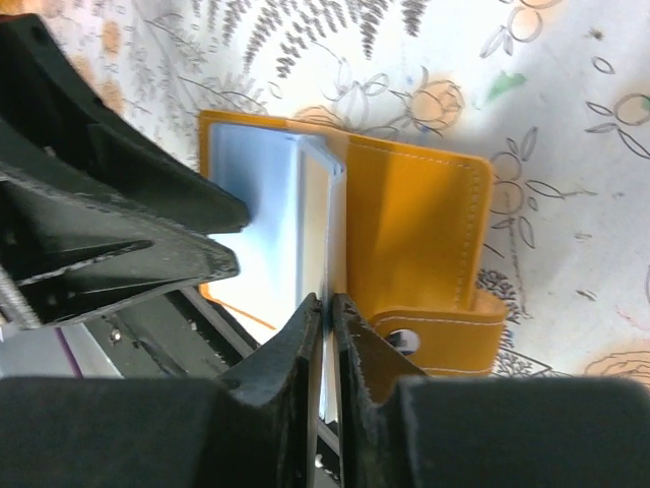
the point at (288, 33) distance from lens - 18.2 cm
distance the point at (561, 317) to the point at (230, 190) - 15.3 cm
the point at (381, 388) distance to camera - 7.3 cm
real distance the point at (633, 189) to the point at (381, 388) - 9.7 cm
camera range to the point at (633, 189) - 11.9 cm
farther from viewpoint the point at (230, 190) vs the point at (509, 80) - The point at (230, 190)
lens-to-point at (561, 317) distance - 13.9 cm
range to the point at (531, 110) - 13.1 cm
